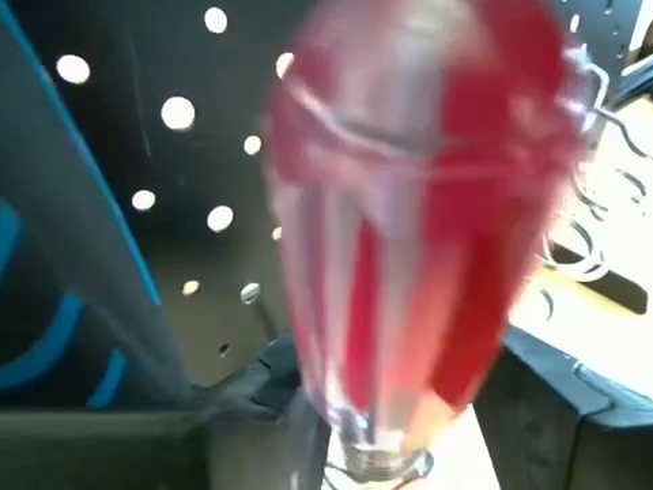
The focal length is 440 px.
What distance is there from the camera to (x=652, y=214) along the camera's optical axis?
0.306 m

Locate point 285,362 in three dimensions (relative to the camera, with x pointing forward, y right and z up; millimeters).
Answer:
(74, -7, -20)

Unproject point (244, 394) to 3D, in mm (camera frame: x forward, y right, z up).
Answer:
(64, -12, -21)

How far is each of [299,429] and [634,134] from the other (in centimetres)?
44.5

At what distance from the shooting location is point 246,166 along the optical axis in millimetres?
104

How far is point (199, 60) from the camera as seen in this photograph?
89 mm

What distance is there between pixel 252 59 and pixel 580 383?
0.280 feet

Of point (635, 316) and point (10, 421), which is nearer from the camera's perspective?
point (10, 421)

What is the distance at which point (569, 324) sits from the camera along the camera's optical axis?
0.822ft

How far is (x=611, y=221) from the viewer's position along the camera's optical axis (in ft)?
1.008

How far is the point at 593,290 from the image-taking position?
26.5 centimetres

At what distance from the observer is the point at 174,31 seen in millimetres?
85

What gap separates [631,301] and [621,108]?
258 mm

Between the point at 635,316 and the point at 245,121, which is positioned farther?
the point at 635,316

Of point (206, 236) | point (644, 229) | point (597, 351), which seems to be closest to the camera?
point (206, 236)

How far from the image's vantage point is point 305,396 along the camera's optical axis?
6.7cm

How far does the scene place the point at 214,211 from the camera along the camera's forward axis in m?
0.107

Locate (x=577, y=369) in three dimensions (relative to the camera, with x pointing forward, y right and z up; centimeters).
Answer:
(6.7, 4.0, -2.0)

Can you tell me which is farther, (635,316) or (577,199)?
(577,199)

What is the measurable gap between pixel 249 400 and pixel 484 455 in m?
0.187

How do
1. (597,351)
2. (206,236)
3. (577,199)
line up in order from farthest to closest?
1. (577,199)
2. (597,351)
3. (206,236)

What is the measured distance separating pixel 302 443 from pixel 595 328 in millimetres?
242
